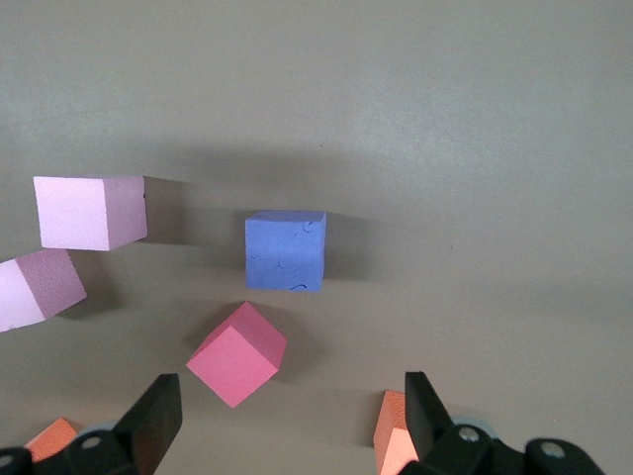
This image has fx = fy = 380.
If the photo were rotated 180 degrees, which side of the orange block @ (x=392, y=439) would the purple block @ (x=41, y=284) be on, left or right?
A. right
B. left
A.
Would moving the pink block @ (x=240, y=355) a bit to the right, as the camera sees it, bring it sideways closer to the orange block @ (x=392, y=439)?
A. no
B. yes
B.
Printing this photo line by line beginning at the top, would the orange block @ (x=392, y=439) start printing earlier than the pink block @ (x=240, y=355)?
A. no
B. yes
A.
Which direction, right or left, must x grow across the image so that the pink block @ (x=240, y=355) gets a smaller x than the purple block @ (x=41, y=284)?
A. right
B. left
B.
